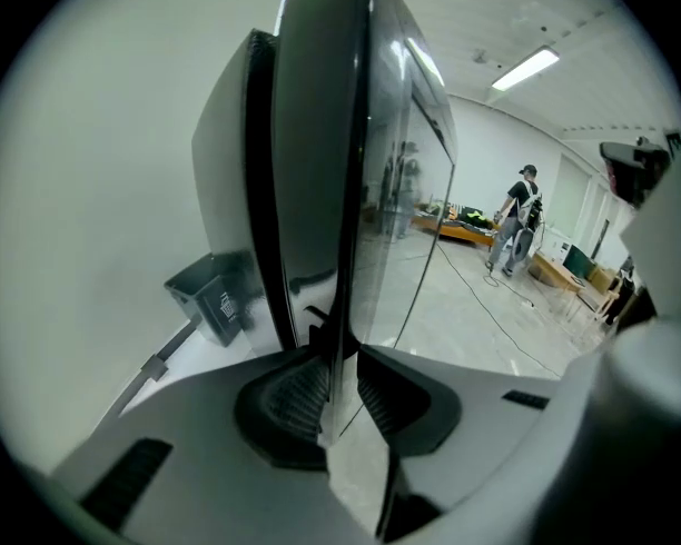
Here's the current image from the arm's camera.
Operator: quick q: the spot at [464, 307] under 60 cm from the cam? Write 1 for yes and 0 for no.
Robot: 0
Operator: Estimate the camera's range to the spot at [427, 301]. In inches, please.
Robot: 51.7 in
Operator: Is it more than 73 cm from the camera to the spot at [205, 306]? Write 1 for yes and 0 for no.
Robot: 0
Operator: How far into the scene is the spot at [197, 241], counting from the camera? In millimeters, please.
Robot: 506 mm
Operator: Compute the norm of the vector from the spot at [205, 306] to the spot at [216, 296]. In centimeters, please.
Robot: 4.7 cm
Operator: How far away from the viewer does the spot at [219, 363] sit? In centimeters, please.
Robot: 49.6 cm
